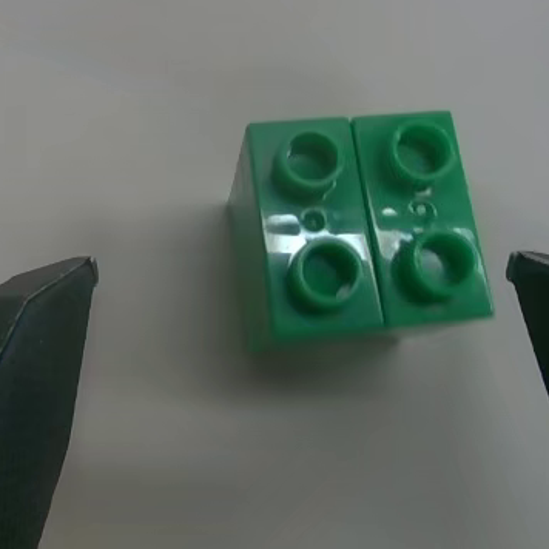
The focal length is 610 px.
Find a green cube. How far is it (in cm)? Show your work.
Location: (307, 286)
Edges: (283, 122), (316, 339)
Size in pixels = √((316 - 283)² + (339 - 122)²) = 219 px
True size ≈ 3.4 cm
Depth = focal length × true size / size in pixels = 610 × 3.4 / 219 = 9.5 cm
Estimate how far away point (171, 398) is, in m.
0.104
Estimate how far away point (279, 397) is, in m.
0.106
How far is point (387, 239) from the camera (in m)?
0.093
